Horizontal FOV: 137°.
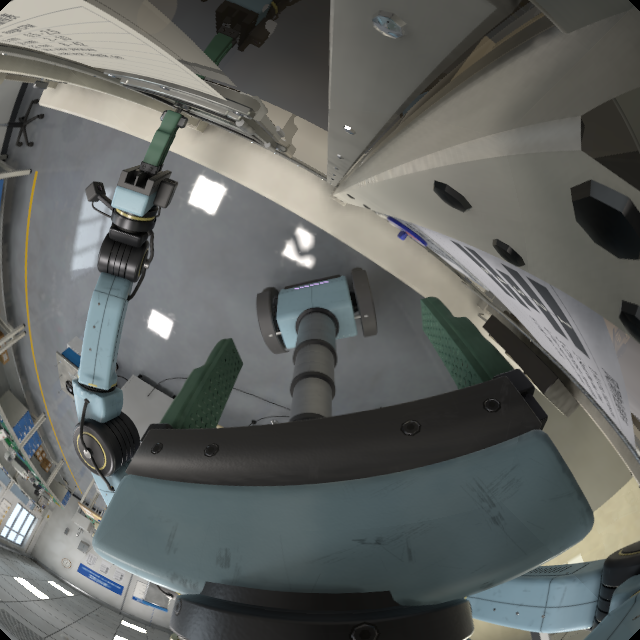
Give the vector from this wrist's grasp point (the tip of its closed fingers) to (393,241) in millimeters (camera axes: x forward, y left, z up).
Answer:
(500, -185, 210)

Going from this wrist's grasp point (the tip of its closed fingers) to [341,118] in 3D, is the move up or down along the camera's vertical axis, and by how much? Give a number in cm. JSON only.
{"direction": "up", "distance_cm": 8.2}

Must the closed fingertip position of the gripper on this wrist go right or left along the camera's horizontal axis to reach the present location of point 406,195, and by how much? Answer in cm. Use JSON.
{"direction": "right", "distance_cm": 1.9}

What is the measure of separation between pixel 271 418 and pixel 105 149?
2.315 metres

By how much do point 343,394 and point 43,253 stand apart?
2.824m

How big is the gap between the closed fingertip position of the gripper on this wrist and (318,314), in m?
0.982

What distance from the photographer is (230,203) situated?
4.266ft

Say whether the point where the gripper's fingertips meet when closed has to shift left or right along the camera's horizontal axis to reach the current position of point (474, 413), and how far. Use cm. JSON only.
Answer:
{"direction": "right", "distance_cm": 3.2}

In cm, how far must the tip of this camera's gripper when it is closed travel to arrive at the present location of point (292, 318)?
103.9

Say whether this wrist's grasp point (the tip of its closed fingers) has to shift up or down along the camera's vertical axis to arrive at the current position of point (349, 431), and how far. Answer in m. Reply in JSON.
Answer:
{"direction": "down", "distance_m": 0.018}

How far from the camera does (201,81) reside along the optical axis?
103 millimetres

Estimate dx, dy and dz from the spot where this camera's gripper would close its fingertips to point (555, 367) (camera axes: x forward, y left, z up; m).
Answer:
(0.240, -0.476, -0.089)

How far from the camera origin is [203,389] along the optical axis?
0.371 ft

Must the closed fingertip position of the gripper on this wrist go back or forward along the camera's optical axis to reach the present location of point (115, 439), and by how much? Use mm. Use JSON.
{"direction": "forward", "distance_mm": 136}

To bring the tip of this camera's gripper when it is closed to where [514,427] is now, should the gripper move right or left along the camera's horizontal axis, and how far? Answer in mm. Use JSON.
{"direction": "right", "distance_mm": 39}

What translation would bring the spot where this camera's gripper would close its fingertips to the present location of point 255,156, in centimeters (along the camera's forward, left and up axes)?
(41.0, 16.2, 41.0)

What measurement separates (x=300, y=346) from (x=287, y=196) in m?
0.519

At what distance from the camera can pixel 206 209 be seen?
131.2cm

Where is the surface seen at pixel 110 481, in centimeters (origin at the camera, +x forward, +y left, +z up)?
(27.5, 32.9, -25.4)

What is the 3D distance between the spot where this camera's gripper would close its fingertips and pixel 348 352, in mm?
1562
